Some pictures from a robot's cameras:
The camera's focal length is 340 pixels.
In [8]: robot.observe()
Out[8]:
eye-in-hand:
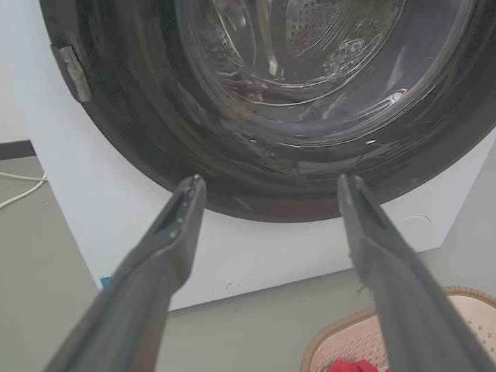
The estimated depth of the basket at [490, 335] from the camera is 44.6 cm.
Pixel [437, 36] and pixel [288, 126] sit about 20.2 cm from each other.
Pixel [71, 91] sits 29.0 cm from the camera.
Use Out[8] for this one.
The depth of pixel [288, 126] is 41.0 cm.
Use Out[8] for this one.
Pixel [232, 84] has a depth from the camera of 37.2 cm.
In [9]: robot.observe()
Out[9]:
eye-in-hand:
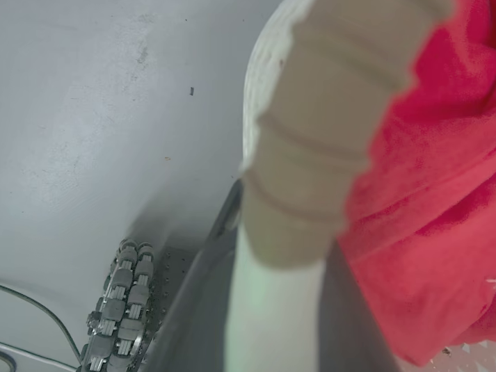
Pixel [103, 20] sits 39.2 cm from the camera.
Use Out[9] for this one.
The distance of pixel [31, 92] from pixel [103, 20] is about 11.9 cm.
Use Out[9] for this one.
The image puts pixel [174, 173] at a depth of 46.6 cm.
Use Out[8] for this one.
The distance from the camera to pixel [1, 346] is 60.1 cm.
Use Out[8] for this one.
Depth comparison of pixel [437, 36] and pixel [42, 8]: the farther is pixel [437, 36].
